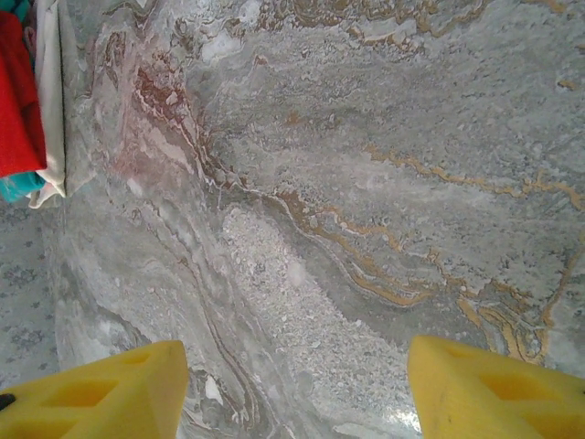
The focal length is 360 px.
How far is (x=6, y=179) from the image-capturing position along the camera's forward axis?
50.1cm

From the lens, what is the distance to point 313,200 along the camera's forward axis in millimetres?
163

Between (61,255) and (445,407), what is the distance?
0.59 m

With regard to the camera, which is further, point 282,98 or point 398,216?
point 282,98

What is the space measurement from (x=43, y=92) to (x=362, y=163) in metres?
0.46

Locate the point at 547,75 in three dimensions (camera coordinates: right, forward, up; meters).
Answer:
(0.070, 0.098, 0.040)

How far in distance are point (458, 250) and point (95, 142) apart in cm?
37.5

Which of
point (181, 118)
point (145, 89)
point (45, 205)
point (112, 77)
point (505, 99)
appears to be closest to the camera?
point (505, 99)

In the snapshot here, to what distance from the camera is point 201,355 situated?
249 millimetres

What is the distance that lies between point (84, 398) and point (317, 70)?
5.55 inches

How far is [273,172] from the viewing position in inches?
7.09

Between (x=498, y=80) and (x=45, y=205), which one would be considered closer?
(x=498, y=80)

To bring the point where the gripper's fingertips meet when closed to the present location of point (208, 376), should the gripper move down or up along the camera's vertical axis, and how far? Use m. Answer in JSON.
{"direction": "down", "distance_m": 0.072}

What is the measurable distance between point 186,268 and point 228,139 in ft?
0.33

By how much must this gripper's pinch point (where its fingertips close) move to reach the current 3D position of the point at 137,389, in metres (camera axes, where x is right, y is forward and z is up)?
(-0.031, -0.026, 0.003)

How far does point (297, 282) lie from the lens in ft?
0.57

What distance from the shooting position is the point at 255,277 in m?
0.20

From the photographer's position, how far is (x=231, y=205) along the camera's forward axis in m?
0.21

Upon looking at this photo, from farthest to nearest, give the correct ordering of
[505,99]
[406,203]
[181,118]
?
[181,118], [406,203], [505,99]

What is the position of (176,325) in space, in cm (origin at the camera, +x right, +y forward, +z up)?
(-8.9, 27.2, -8.0)

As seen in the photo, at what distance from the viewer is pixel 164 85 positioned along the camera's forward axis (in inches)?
10.02

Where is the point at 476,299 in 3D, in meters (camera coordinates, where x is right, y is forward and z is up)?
(0.060, 0.116, -0.026)

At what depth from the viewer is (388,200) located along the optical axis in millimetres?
136

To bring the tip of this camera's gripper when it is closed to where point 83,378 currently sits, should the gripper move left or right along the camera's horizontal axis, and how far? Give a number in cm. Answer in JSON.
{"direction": "left", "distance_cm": 4.3}

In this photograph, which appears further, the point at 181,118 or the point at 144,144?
the point at 144,144

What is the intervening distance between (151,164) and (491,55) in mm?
245

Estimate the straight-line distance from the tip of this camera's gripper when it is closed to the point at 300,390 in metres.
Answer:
0.10
